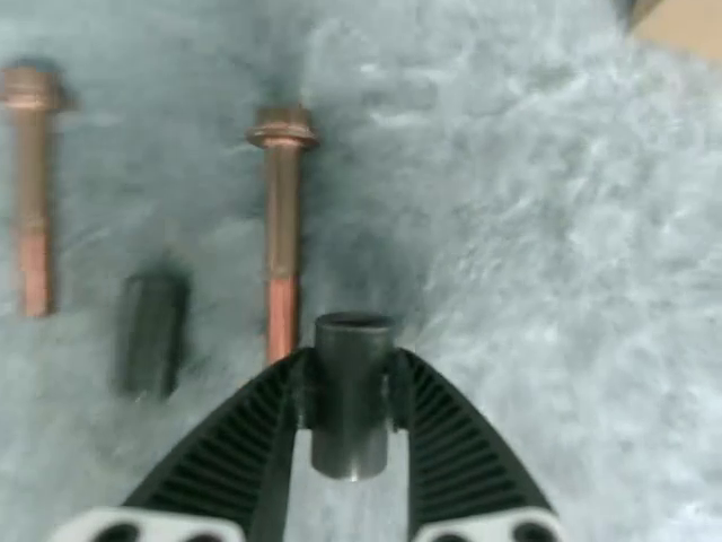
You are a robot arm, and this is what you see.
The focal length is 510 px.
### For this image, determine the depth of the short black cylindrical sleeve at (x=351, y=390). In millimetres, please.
The camera is 113 mm from the short black cylindrical sleeve at (x=351, y=390).

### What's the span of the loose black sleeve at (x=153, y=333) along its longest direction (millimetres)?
Somewhere around 40 mm.

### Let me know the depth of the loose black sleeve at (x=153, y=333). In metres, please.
The camera is 0.154 m from the loose black sleeve at (x=153, y=333).

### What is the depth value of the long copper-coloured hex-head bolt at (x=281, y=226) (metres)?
The camera is 0.151 m from the long copper-coloured hex-head bolt at (x=281, y=226).

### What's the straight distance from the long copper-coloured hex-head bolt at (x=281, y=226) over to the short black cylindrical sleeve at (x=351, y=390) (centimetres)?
About 5.9 cm.

